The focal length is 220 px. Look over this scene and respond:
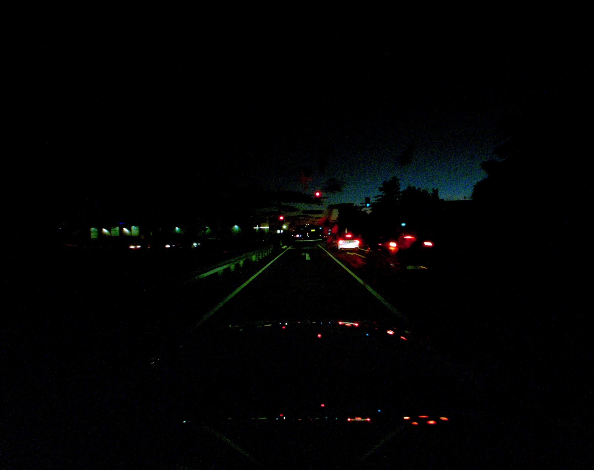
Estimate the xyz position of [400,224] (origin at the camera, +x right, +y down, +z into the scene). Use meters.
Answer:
(19.09, -1.79, 42.55)

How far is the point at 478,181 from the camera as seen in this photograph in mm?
51048

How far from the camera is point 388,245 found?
782 centimetres

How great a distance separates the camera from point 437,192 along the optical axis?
33289mm

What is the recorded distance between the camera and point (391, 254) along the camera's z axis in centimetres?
749

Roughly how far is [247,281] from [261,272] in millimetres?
1838

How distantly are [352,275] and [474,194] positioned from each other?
195ft

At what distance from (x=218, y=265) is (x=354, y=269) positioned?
17.3ft

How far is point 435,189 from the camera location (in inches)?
1311

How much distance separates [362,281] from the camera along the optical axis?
7010mm

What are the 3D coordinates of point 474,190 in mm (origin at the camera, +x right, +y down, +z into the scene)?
(40743, -9899, 52184)

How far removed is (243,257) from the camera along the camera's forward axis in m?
9.41

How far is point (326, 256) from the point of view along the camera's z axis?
48.4ft

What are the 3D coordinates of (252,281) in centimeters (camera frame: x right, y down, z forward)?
(-158, 153, 718)

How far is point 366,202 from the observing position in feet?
100

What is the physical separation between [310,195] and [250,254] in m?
17.8

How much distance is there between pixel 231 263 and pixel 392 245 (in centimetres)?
558
